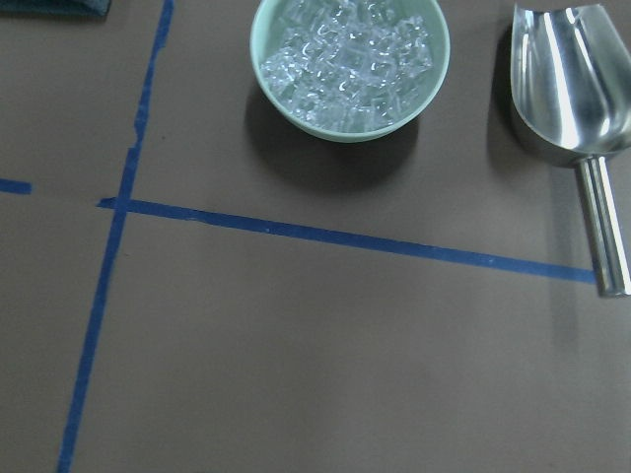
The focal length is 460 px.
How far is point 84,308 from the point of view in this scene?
1.117 ft

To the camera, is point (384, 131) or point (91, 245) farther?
point (91, 245)

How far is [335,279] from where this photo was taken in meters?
0.336

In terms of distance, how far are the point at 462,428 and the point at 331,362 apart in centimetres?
10.2

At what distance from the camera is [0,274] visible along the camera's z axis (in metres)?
0.347

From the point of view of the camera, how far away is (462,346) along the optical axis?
326 millimetres

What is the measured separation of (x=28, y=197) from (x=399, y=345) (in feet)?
1.004

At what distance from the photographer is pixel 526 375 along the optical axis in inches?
12.65

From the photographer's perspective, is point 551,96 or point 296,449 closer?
point 296,449

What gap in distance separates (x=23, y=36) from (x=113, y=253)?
20.1 cm

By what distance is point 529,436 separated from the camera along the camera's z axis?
0.315 metres

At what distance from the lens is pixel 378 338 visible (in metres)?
0.329

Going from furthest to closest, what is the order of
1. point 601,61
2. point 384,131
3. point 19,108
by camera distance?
point 19,108, point 601,61, point 384,131

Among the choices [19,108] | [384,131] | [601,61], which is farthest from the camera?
[19,108]

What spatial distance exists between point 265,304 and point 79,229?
0.510ft

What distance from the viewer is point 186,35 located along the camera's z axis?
36.9 centimetres

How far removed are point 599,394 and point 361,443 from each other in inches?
6.71

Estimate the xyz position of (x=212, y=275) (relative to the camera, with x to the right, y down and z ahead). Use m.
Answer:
(-0.078, 0.030, 0.340)

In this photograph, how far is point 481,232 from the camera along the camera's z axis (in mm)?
337

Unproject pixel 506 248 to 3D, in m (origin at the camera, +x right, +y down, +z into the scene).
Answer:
(0.139, 0.010, 0.335)

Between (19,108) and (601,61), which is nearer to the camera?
(601,61)

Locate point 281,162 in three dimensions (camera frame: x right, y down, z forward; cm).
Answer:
(-2.7, -5.6, 35.1)

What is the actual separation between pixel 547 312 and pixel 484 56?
7.93 inches
